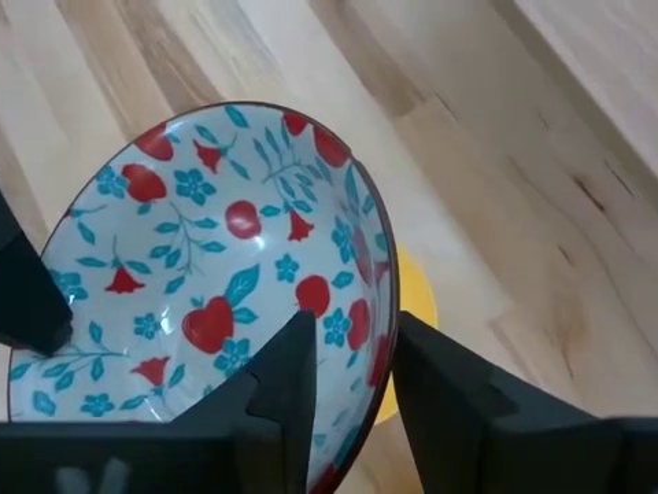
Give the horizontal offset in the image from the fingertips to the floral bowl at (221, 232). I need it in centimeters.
4.1 cm to the left.
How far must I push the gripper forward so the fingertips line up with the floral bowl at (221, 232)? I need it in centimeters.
Around 4.9 cm.
